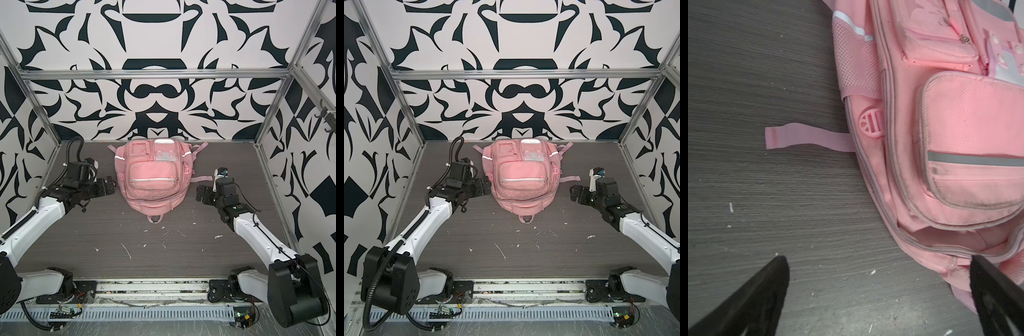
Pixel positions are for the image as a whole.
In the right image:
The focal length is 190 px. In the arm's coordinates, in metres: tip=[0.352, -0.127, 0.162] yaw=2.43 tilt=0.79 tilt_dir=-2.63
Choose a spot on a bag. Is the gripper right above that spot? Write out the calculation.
Bag: at (965, 131)
Where the gripper would land: (833, 238)
Gap right in the picture ≈ 0.131 m
Gap up in the picture ≈ 0.113 m
Picture right, in the arm's axes = (cos(yaw), sin(yaw)) = (cos(2.43), sin(2.43)) = (-0.757, 0.653)
Picture up, in the arm's axes = (-sin(yaw), cos(yaw)) = (-0.653, -0.757)
Move = gap right · picture right + gap up · picture up = 0.131 · (-0.757, 0.653) + 0.113 · (-0.653, -0.757) = (-0.173, 0.000) m
New position = tip + move = (0.352, -0.127) + (-0.173, 0.000) = (0.179, -0.127) m
Length of the move = √((-0.173)² + 0.000²) = 0.173 m
Lined up (within 0.02 m)? 0.173 ≥ 0.02, so no
